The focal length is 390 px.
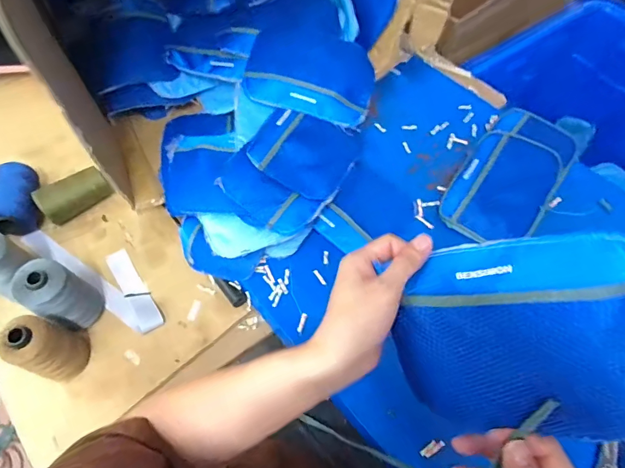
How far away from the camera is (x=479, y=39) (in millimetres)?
1797

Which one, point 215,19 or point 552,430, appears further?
point 215,19

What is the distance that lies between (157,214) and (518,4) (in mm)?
1582

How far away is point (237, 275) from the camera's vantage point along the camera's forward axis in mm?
558

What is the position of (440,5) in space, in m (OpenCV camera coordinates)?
(0.182, -0.328, 0.618)

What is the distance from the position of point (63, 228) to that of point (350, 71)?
538mm

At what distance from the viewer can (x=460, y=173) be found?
2.121 feet

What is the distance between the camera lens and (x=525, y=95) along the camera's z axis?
156.3cm

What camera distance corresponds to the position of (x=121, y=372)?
0.506 meters

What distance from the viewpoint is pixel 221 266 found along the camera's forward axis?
56.2 centimetres

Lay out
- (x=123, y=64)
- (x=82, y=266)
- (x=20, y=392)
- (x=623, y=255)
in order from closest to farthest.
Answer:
(x=623, y=255), (x=20, y=392), (x=82, y=266), (x=123, y=64)

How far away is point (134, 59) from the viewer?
26.29 inches

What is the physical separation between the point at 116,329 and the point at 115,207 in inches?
8.65

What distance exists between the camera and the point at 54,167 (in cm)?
67.6

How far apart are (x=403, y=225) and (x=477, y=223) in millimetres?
106

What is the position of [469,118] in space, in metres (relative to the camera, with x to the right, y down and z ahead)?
(0.276, -0.201, 0.737)

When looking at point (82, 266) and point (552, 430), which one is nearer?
point (552, 430)

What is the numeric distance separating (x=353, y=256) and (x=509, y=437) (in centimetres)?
18.0

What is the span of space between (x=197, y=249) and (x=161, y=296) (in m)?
0.091

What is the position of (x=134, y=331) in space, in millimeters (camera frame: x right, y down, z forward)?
(-257, 141, 525)

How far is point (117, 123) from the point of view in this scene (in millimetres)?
658

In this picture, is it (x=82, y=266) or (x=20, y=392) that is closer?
(x=20, y=392)

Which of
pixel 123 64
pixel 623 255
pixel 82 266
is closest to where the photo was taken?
pixel 623 255
